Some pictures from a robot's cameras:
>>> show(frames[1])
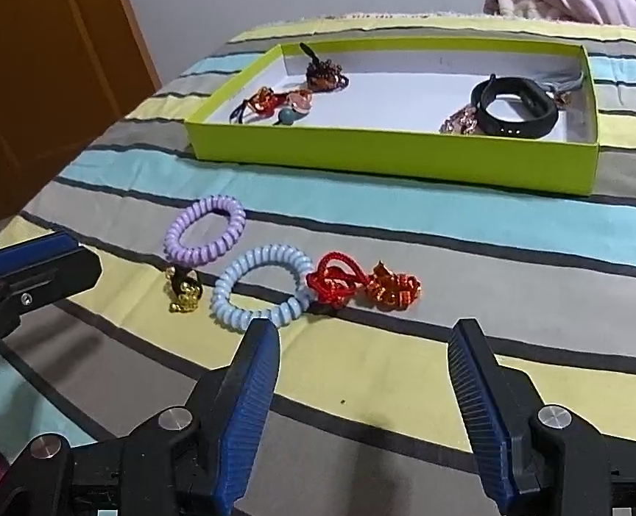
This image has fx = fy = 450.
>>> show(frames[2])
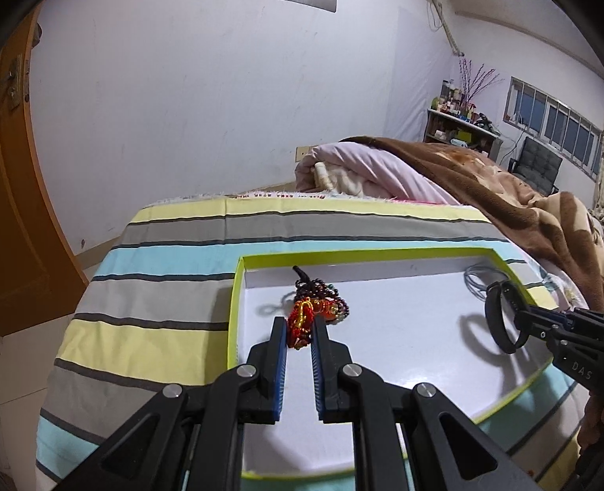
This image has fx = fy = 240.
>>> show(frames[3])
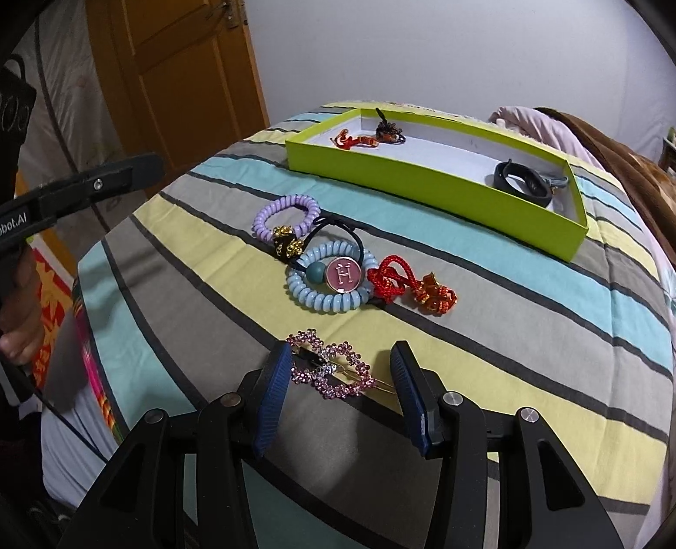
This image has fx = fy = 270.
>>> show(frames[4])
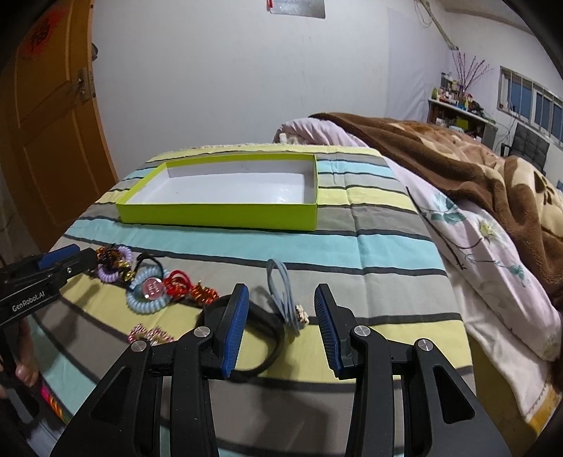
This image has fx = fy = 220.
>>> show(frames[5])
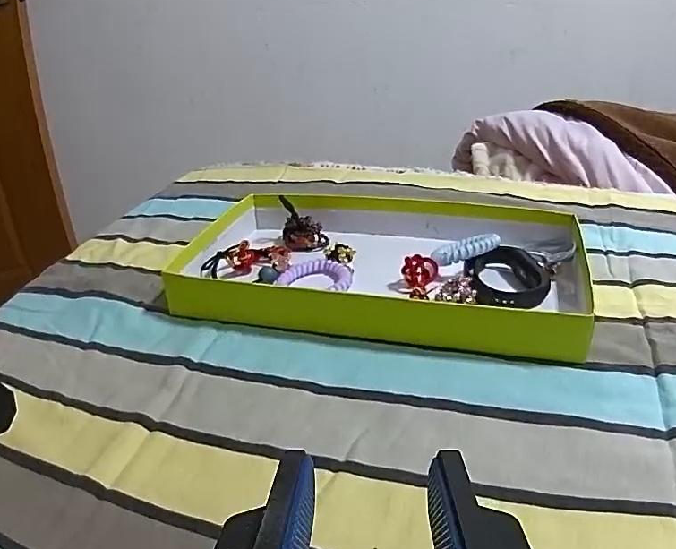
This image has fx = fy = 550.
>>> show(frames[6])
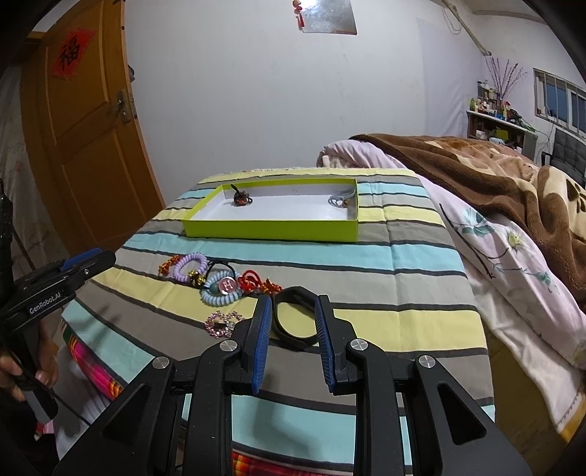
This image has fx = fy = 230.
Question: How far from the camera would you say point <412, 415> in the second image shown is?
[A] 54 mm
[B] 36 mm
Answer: [A]

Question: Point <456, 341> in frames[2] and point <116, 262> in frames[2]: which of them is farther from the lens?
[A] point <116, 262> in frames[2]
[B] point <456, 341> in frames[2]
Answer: [A]

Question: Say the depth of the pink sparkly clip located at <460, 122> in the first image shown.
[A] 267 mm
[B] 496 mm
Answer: [A]

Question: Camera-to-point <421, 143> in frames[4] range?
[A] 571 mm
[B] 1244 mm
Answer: [A]

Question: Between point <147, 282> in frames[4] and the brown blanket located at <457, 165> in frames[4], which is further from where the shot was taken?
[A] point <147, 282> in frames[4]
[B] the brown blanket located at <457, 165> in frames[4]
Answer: [B]

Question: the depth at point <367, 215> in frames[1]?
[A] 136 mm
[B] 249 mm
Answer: [B]

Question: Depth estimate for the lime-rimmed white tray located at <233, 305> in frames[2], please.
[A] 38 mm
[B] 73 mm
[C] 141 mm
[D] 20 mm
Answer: [C]

